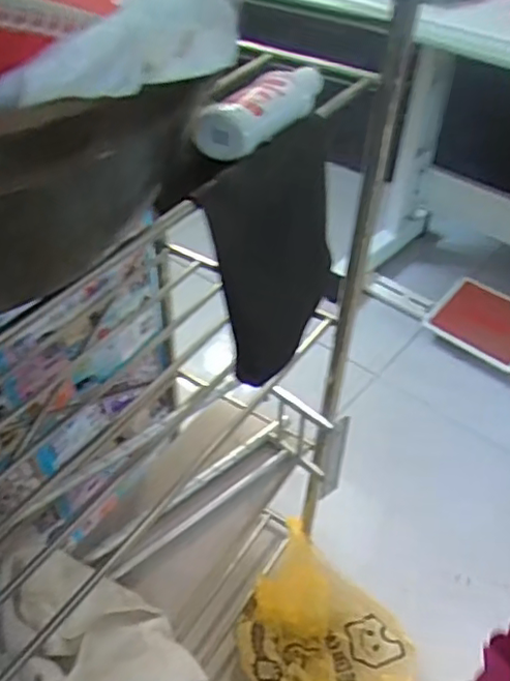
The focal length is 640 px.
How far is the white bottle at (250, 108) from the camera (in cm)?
53.1
